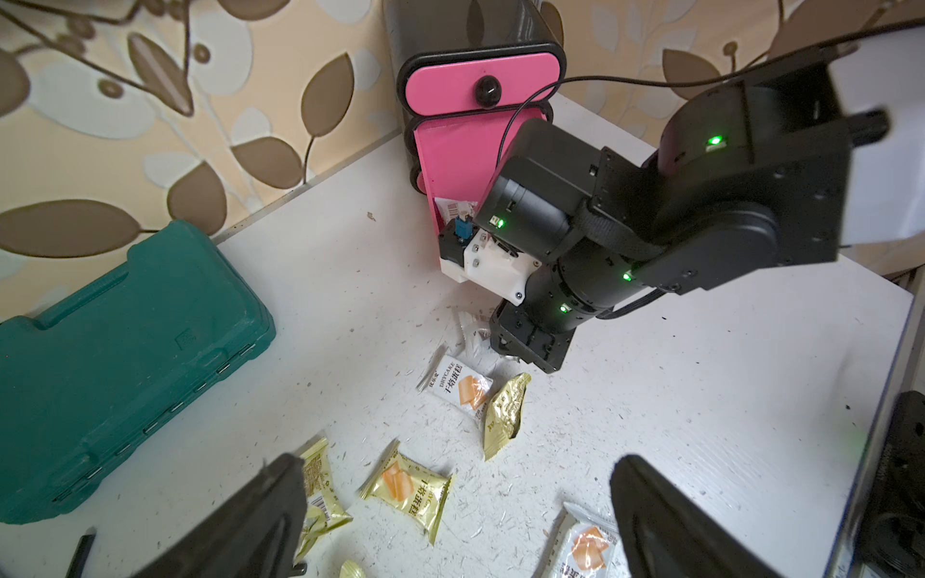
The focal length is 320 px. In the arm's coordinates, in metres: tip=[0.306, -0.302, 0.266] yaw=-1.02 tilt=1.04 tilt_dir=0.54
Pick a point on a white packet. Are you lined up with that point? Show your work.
White packet: pixel (457, 384)
Spot straight below the gripper: (455, 496)
Offset right in the image ≈ 0.001 m
Offset up in the image ≈ 0.094 m
Image right, in the arm's axes = (cos(yaw), sin(yaw)) = (cos(-1.02), sin(-1.02)) = (0.523, -0.852)
Image up, in the arm's axes = (-sin(yaw), cos(yaw)) = (0.852, 0.523)
Move = offset right · image right + offset up · image up = 0.001 · (0.523, -0.852) + 0.094 · (0.852, 0.523) = (0.081, 0.048) m
Target = tip + move = (0.306, -0.302) + (0.081, 0.048) = (0.387, -0.254) m
Distance to move = √(0.081² + 0.048²) = 0.094 m
Lined up (within 0.02 m)? 0.094 ≥ 0.02, so no
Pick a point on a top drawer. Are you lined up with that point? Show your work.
Top drawer: pixel (438, 91)
Spot straight below the gripper: (455, 496)
Offset right in the image ≈ -0.024 m
Offset up in the image ≈ 0.356 m
Image right, in the arm's axes = (cos(yaw), sin(yaw)) = (cos(-1.02), sin(-1.02)) = (0.523, -0.852)
Image up, in the arm's axes = (-sin(yaw), cos(yaw)) = (0.852, 0.523)
Move = offset right · image right + offset up · image up = -0.024 · (0.523, -0.852) + 0.356 · (0.852, 0.523) = (0.291, 0.207) m
Target = tip + move = (0.306, -0.302) + (0.291, 0.207) = (0.597, -0.095) m
Distance to move = √(0.291² + 0.207²) = 0.357 m
Lined up (within 0.02 m)? 0.357 ≥ 0.02, so no
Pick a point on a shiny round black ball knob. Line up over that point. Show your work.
Shiny round black ball knob: pixel (486, 87)
Spot straight below the gripper: (455, 496)
Offset right in the image ≈ 0.028 m
Offset up in the image ≈ 0.356 m
Image right, in the arm's axes = (cos(yaw), sin(yaw)) = (cos(-1.02), sin(-1.02)) = (0.523, -0.852)
Image up, in the arm's axes = (-sin(yaw), cos(yaw)) = (0.852, 0.523)
Move = offset right · image right + offset up · image up = 0.028 · (0.523, -0.852) + 0.356 · (0.852, 0.523) = (0.318, 0.162) m
Target = tip + move = (0.306, -0.302) + (0.318, 0.162) = (0.624, -0.140) m
Distance to move = √(0.318² + 0.162²) = 0.357 m
Already lined up (within 0.02 m)? 0.357 ≥ 0.02, so no
